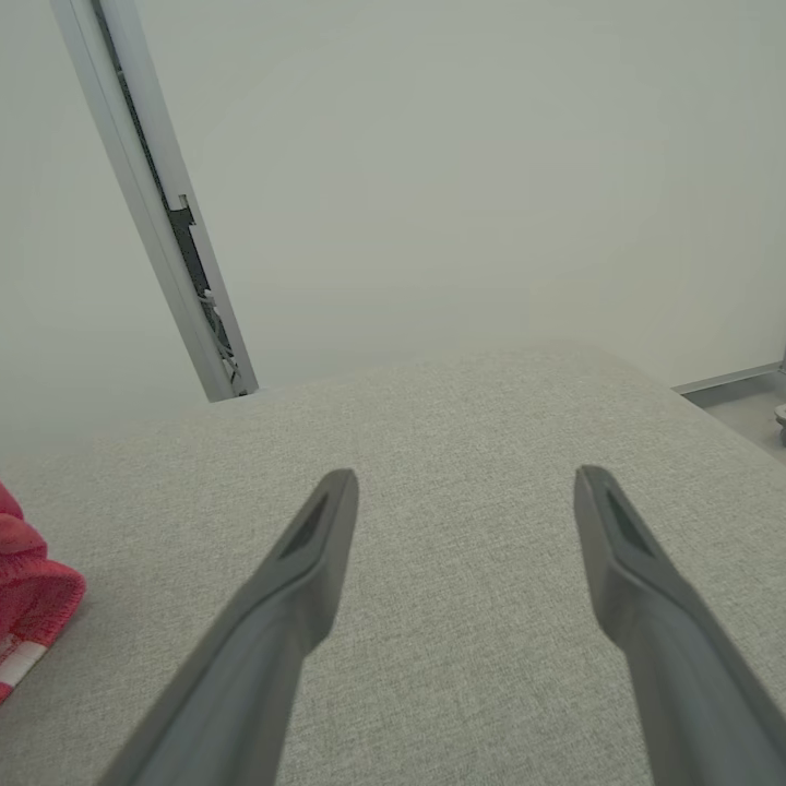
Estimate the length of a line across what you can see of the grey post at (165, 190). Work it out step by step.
Physical size ≈ 7.6 cm
Edge pixels: (127, 205), (190, 182)
Apparent size = sqrt((190 - 127)^2 + (205 - 182)^2) = 67 px
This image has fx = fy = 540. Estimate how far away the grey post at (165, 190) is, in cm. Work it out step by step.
Depth = focal length * physical size / apparent size = 540 * 7.6 / 67 = 61.3 cm
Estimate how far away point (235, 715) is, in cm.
5.9
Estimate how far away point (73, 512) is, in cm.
32.2
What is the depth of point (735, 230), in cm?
84.0
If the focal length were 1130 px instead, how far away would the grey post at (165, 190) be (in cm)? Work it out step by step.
Depth = focal length * physical size / apparent size = 1130 * 7.6 / 67 = 128.2 cm
